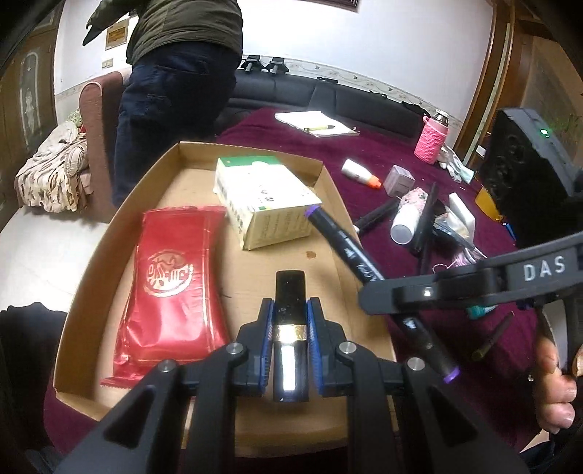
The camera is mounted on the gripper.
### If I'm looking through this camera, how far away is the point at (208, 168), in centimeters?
27.7 centimeters

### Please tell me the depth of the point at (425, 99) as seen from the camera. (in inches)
50.3 inches

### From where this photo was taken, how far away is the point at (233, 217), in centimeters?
20.2 centimeters

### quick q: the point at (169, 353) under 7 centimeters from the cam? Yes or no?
no

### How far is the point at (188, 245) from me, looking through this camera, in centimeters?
15.0 centimeters

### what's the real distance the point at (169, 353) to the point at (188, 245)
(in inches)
3.0 inches

